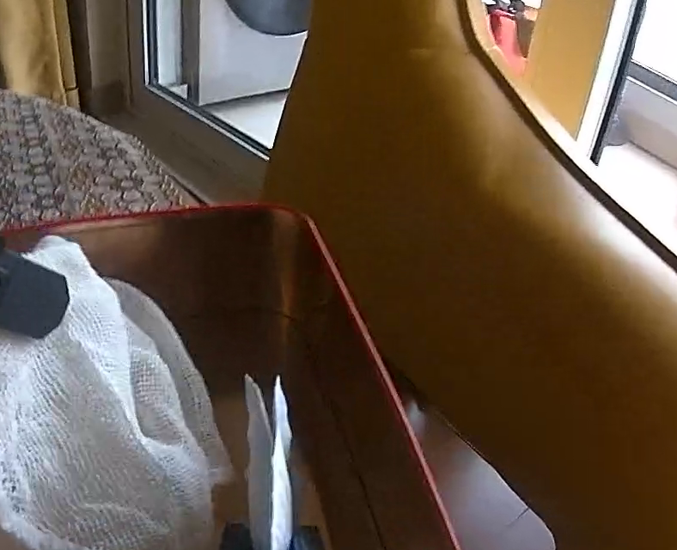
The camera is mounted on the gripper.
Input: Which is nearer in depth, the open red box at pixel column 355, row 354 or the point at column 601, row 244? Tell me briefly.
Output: The open red box at pixel column 355, row 354 is the nearer one.
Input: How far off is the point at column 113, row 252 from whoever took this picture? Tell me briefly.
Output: It's roughly 226 millimetres from the lens.
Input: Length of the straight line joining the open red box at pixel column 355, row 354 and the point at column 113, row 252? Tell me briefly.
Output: Somewhere around 100 millimetres.
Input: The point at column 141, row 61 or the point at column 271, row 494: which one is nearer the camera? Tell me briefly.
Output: That would be the point at column 271, row 494.
